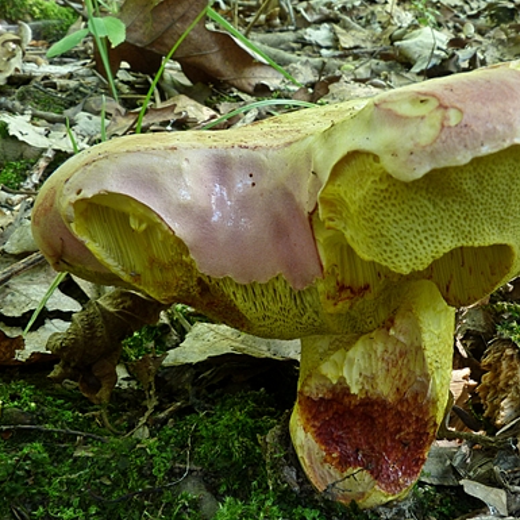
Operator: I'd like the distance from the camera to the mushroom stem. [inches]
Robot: 6.7 inches
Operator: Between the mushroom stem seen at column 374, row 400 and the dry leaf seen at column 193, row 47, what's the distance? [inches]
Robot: 8.3 inches
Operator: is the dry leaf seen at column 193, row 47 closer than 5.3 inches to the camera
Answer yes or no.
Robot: no
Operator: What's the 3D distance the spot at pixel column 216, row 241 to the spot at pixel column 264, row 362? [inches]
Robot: 3.1 inches
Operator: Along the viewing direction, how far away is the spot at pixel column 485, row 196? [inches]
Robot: 4.8 inches
